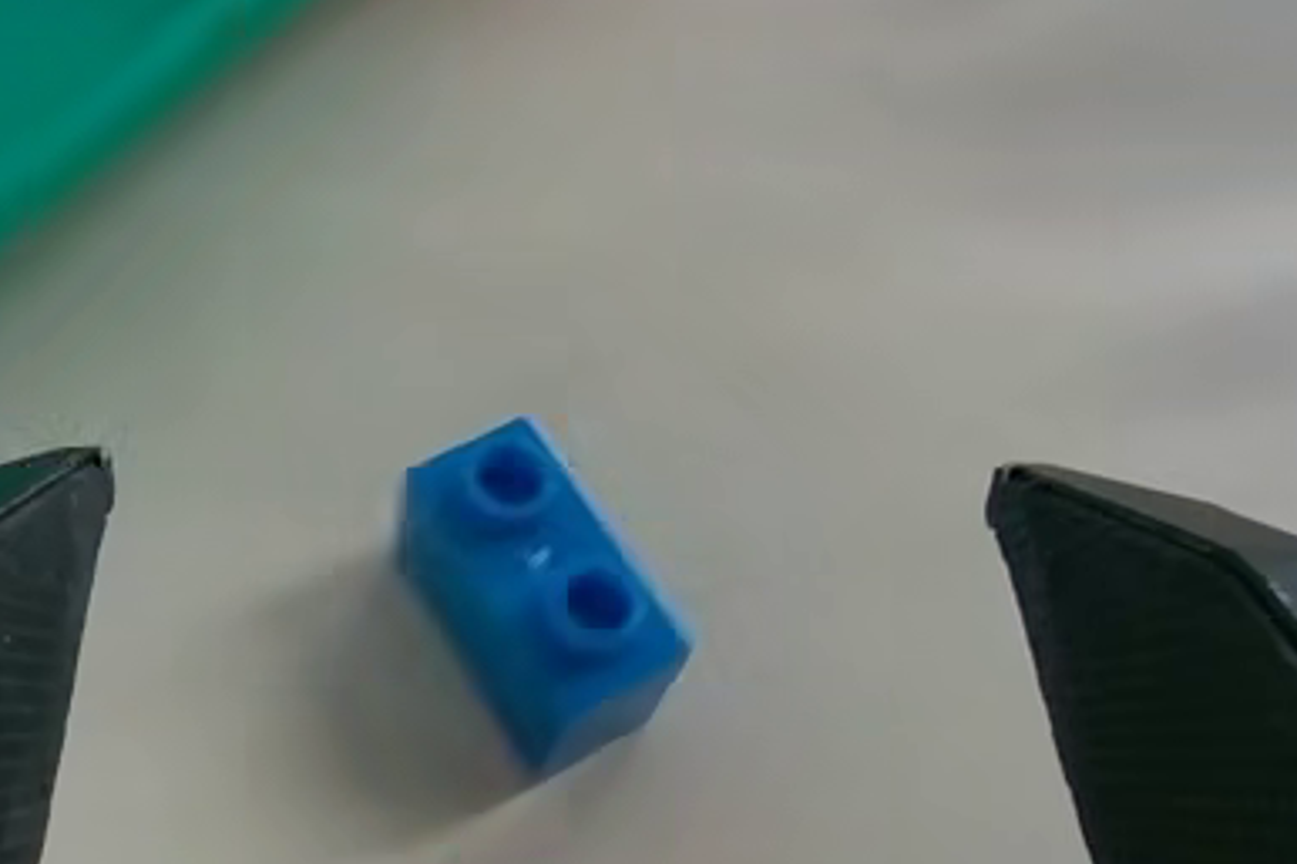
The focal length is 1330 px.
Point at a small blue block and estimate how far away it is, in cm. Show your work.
Position in the image: (576, 647)
Edges: (450, 452), (629, 732)
Apparent size = sqrt((629 - 450)^2 + (732 - 452)^2) = 332 px
Actual size: about 3.6 cm
Depth = focal length * actual size / apparent size = 1330 * 3.6 / 332 = 14.4 cm
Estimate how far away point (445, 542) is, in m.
0.14
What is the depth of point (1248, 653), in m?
0.07
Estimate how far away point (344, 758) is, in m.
0.15
